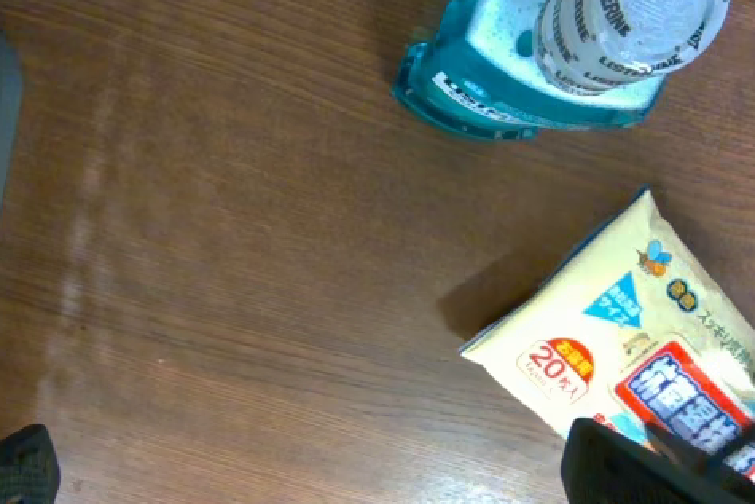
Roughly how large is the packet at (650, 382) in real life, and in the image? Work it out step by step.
True span ~ 13.5 cm
Opposite edges: (555, 273), (711, 452)
Apparent span = sqrt((711 - 555)**2 + (452 - 273)**2) = 237 px
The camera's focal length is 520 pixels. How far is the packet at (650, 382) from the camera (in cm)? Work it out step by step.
Depth = focal length * true span / apparent span = 520 * 13.5 / 237 = 29.6 cm
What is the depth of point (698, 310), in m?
0.282
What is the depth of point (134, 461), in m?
0.337
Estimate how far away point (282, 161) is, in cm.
29.9
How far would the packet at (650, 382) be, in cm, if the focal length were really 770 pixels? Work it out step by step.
Depth = focal length * true span / apparent span = 770 * 13.5 / 237 = 43.9 cm
